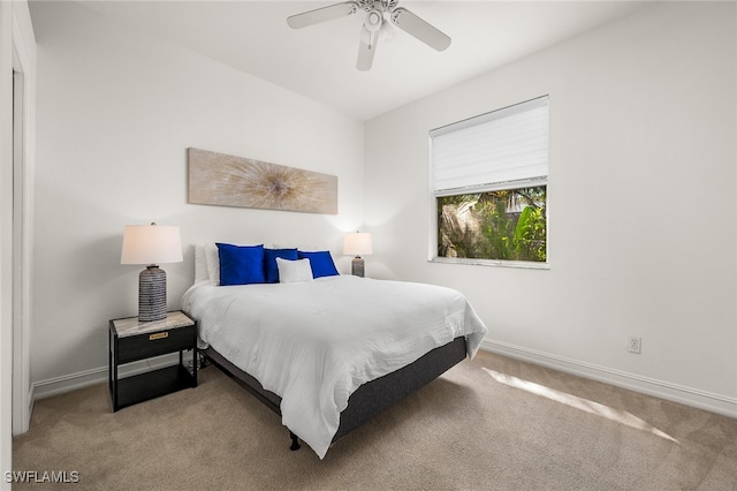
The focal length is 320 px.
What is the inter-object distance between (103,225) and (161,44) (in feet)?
5.45

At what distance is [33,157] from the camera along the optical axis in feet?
7.10

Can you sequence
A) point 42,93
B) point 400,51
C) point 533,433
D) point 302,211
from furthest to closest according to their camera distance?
point 302,211 > point 400,51 > point 42,93 > point 533,433

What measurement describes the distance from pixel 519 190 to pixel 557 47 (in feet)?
4.12

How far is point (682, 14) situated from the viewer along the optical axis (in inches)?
85.8

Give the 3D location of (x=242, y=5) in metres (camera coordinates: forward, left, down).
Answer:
(2.35, 0.94, -1.79)

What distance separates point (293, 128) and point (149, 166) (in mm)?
1593

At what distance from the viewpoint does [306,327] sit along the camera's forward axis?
1.61m

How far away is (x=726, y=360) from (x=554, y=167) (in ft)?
5.73

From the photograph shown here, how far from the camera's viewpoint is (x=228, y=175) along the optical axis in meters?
3.15

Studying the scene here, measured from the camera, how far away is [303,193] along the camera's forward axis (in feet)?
12.4

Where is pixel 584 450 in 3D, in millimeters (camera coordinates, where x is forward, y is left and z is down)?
(1674, -1145, 1084)

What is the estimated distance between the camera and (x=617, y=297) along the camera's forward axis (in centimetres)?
245

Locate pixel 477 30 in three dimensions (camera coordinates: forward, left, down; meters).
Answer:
(2.59, -0.89, -1.76)

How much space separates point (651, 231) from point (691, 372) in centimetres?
99

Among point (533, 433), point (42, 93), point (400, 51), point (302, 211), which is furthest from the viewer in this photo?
point (302, 211)

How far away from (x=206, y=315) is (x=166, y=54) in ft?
7.64

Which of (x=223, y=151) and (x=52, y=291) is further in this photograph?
(x=223, y=151)

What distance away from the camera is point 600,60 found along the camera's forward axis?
254cm

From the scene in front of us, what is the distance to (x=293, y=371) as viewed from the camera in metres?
1.54

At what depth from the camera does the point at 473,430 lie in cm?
183

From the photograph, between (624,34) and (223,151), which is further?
(223,151)

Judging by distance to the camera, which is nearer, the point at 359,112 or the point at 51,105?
the point at 51,105
